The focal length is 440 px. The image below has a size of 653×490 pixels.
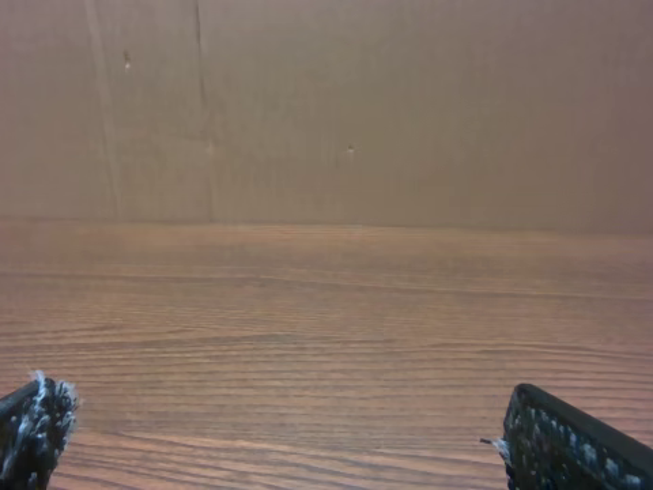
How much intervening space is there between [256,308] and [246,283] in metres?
0.052

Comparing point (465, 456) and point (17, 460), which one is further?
point (465, 456)

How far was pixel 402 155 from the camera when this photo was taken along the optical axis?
597mm

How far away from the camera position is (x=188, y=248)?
0.564 m

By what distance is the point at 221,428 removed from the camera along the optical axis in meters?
0.309

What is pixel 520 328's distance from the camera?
0.429 metres

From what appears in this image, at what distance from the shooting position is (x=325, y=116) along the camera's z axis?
577 mm

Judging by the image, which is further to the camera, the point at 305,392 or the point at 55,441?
the point at 305,392

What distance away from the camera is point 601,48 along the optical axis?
54.0 centimetres

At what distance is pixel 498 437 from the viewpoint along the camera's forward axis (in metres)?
0.314

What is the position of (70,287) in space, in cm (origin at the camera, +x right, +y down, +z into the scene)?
(-28.6, 4.8, 47.0)

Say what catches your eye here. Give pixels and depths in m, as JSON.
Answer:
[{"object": "brown cardboard wall", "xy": [406, 109], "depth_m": 0.572}]

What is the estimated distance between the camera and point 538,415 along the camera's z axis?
87 millimetres

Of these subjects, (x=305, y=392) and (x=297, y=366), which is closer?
(x=305, y=392)

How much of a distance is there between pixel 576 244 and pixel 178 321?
1.670ft

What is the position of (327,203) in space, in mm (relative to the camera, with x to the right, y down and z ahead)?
(0, -59, 626)

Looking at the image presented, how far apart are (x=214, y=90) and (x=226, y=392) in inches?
15.54

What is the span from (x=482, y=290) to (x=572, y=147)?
0.249 m
